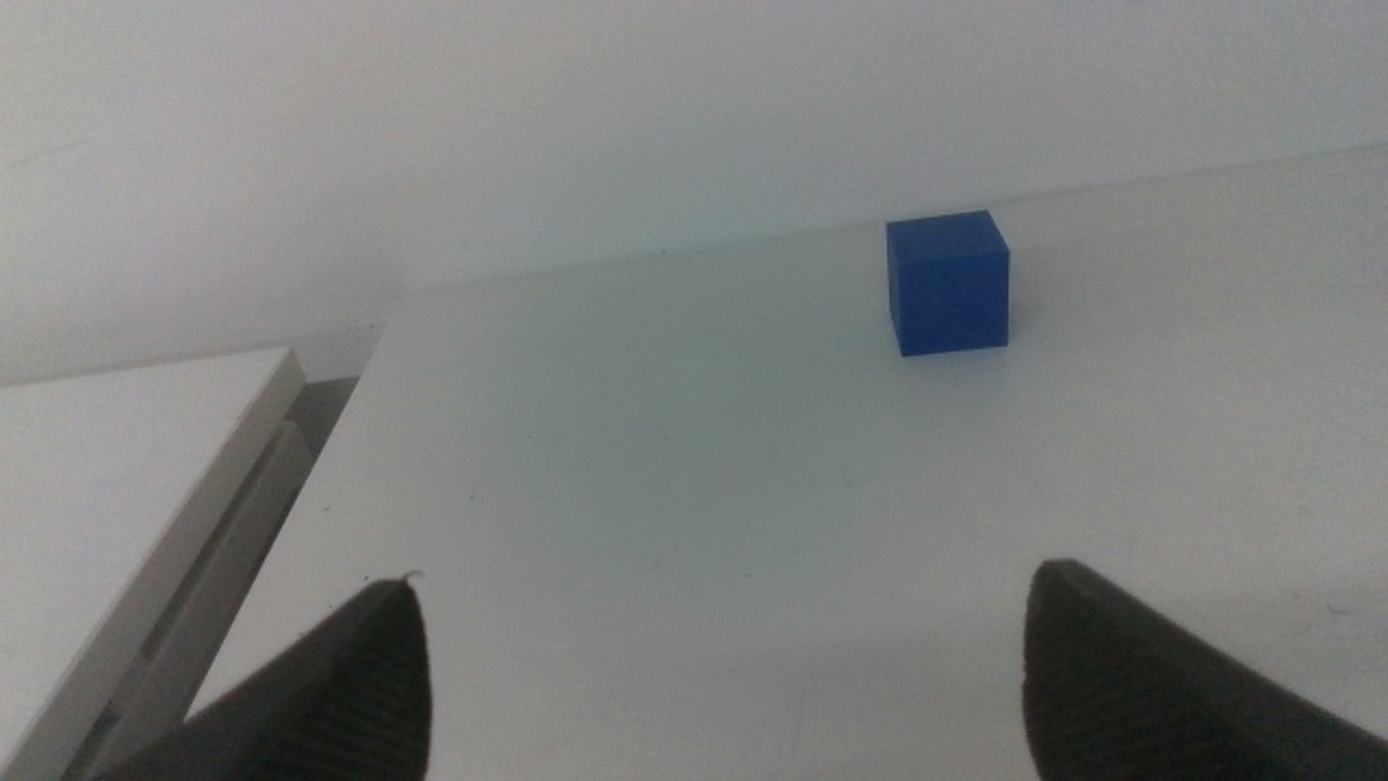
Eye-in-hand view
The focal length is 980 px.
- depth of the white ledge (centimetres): 48.3
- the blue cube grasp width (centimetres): 5.2
